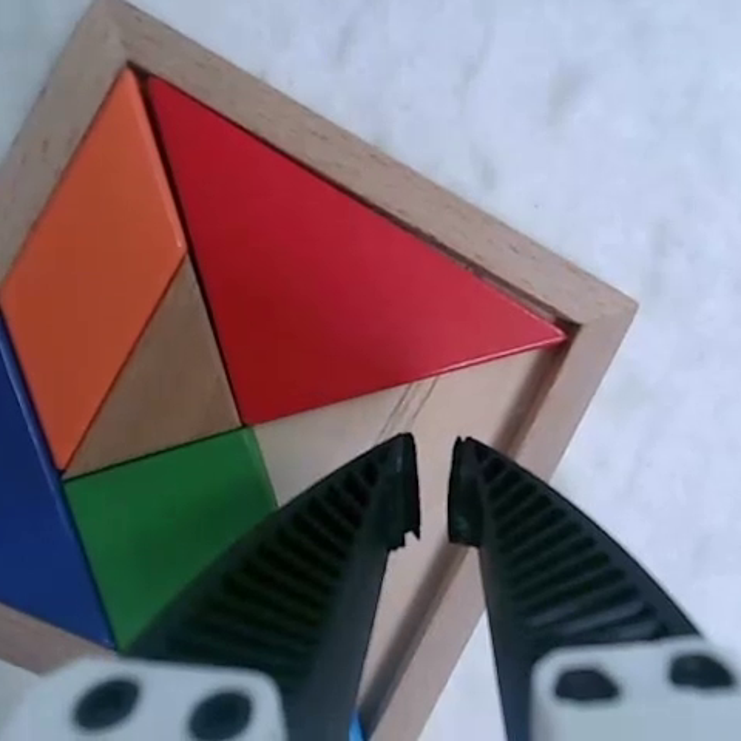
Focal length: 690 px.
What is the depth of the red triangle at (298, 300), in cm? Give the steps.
Actual span ~ 4.9 cm
Edge pixels: (236, 401), (360, 202)
Span in the image = sqrt((360 - 236)**2 + (401 - 202)**2) = 234 px
Depth = focal length * actual span / span in the image = 690 * 4.9 / 234 = 14.4 cm
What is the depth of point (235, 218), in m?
0.143
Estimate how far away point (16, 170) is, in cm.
13.8
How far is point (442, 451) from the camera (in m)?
0.156
